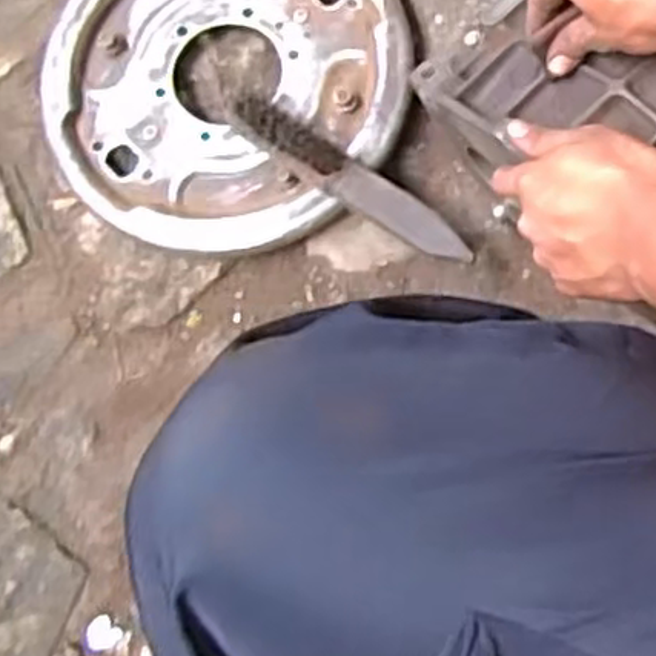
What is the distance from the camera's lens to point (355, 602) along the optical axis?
1.027ft

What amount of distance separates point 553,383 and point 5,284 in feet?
1.923

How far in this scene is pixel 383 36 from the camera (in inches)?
30.97

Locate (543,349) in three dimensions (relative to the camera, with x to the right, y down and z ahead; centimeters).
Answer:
(8.2, 0.8, 37.2)

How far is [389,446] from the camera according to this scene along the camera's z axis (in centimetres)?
31.0

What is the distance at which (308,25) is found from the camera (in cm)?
80.8

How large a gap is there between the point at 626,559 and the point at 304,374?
11.4cm

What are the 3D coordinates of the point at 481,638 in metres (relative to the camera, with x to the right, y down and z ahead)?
(0.046, 0.088, 0.302)

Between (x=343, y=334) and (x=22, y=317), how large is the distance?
0.546 metres

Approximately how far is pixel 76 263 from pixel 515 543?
0.591m

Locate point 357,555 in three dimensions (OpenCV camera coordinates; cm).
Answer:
(1.0, 6.5, 31.0)

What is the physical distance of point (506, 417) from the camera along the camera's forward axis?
0.322 metres

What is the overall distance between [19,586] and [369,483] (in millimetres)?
540

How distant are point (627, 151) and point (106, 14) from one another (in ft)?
1.645

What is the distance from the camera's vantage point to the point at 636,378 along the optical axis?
379 millimetres

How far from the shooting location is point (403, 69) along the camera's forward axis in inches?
30.17

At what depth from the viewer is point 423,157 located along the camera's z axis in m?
0.810

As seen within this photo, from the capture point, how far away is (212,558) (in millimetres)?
319
